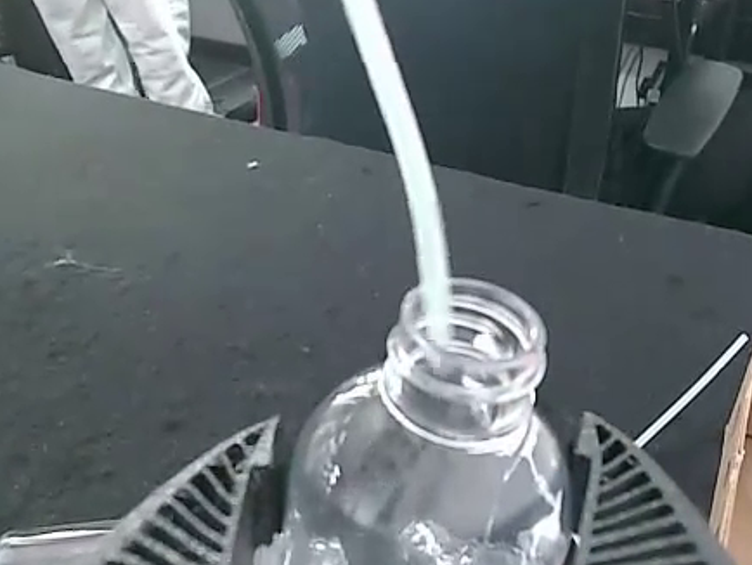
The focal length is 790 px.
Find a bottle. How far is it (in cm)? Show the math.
Pixel: (428, 515)
Endpoints: (289, 495), (566, 525)
Apparent size = √((566 - 289)² + (525 - 495)²) = 279 px
True size ≈ 4.3 cm
Distance = focal length × true size / apparent size = 790 × 4.3 / 279 = 12.2 cm
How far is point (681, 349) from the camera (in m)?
0.371
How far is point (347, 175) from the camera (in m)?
0.523
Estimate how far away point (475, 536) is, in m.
0.117
